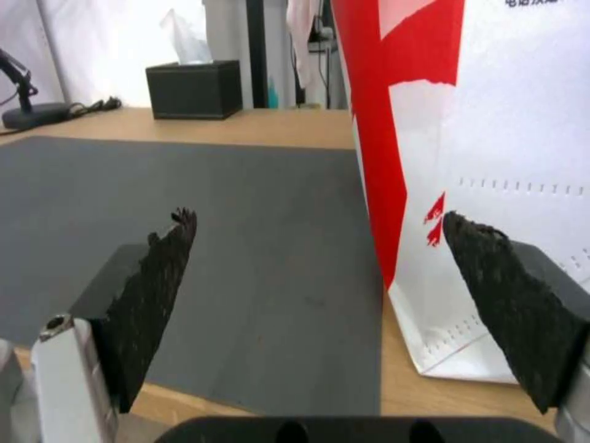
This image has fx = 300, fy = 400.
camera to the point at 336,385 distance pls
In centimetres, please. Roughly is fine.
Around 20 cm
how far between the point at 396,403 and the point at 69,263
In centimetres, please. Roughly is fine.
Around 33 cm
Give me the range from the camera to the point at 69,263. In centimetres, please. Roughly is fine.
Around 31 cm
